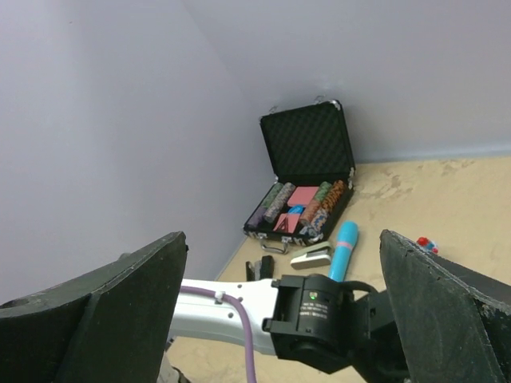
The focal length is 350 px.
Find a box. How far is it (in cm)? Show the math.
Position in the image: (306, 137)
Edge pixels: (293, 243), (315, 105)
Size in the image = √((315 − 293)² + (243 − 105)²) = 140 px
True size ≈ 37.1 cm
Depth = focal length × true size / size in the image = 350 × 37.1 / 140 = 92.8 cm
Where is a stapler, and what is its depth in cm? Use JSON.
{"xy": [313, 255], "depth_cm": 80.5}
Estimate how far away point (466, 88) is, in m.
0.715
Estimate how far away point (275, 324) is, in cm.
32.5
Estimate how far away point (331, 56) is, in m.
0.836
